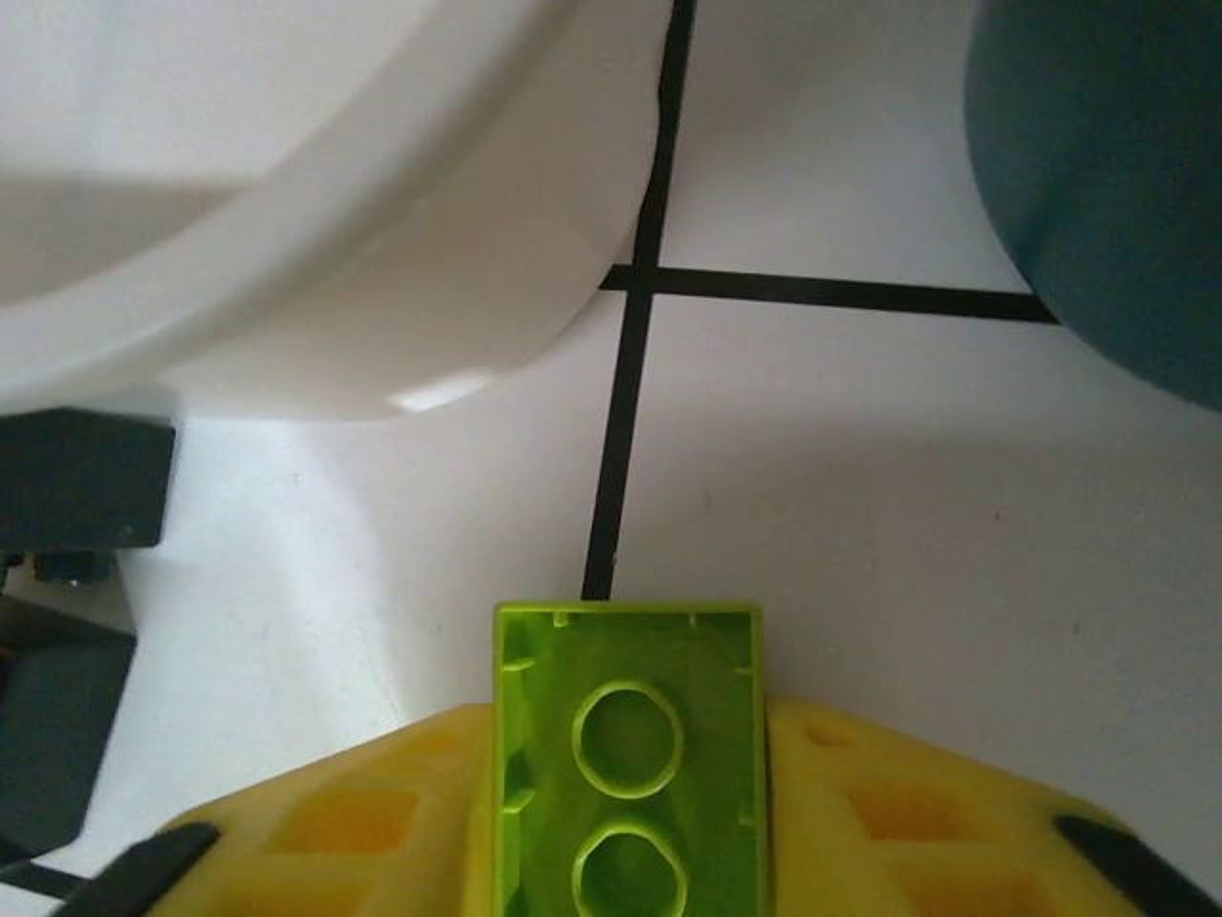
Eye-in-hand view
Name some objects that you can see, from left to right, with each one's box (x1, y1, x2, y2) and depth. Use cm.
- black plastic part: [0, 409, 176, 554], 10.0 cm
- black plastic part: [0, 598, 136, 867], 10.4 cm
- black plastic part: [32, 550, 115, 586], 10.6 cm
- dark teal bowl: [966, 0, 1222, 409], 5.9 cm

